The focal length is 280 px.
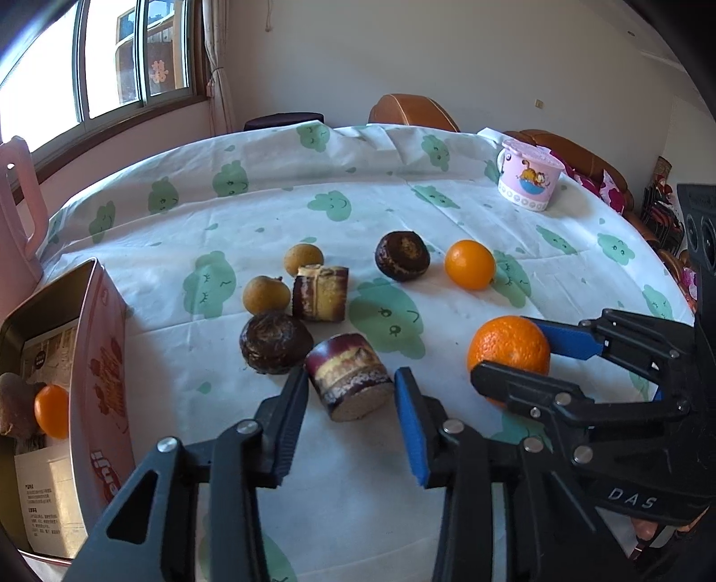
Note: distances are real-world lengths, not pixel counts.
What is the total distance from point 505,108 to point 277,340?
2.911 metres

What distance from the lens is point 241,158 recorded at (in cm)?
27.9

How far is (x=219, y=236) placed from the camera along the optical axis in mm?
225

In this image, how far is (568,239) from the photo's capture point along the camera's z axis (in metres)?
0.273

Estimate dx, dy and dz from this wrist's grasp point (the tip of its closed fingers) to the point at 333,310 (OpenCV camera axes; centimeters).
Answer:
(-0.9, -3.2, 1.9)

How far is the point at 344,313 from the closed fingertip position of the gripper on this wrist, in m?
0.039

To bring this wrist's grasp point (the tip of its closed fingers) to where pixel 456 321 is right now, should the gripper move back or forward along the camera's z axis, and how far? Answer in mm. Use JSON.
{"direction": "forward", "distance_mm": 38}

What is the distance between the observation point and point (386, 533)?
3.38 inches

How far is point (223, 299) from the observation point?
0.173 metres

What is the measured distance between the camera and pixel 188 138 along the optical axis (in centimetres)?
140.3

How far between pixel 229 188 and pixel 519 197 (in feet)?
1.273

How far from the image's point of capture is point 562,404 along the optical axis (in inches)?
2.82

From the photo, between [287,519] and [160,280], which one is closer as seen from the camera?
[287,519]

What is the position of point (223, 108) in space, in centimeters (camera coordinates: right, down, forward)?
(-97.5, -152.7, 153.6)

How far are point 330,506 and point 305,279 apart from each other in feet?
0.373

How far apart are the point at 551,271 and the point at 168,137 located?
1949mm

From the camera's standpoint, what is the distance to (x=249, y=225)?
0.236 m

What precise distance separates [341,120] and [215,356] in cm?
245.3

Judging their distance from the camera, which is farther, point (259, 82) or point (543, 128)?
point (543, 128)

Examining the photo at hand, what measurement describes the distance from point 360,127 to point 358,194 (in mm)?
143

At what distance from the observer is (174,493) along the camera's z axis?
0.046m

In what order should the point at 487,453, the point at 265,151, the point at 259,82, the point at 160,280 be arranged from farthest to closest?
1. the point at 259,82
2. the point at 265,151
3. the point at 160,280
4. the point at 487,453

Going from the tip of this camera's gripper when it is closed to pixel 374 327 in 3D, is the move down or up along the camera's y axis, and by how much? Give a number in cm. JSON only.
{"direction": "up", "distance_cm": 2.2}

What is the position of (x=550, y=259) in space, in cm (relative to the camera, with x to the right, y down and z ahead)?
(21.4, -5.0, 23.2)

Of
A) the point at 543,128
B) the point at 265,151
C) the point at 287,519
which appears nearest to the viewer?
the point at 287,519

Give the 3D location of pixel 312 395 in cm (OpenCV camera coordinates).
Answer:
(-1.9, 4.5, 13.2)
